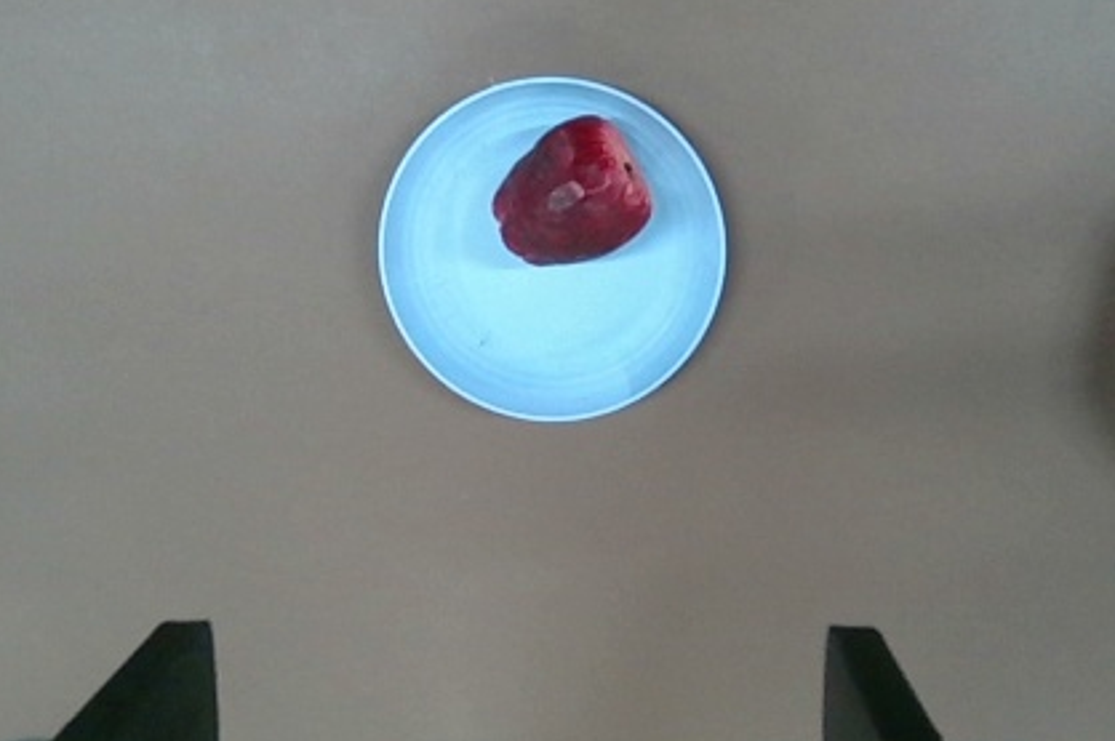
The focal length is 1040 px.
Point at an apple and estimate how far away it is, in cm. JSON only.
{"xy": [572, 193], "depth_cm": 53.2}
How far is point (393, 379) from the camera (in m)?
0.631
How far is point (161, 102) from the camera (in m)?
0.605
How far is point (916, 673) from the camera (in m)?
0.658
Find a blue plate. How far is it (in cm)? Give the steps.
Position in the image: (524, 339)
Edges: (377, 250), (726, 250)
Apparent size = 726 − 377 = 349 px
True size ≈ 20.1 cm
Depth = focal length × true size / apparent size = 1040 × 20.1 / 349 = 59.9 cm
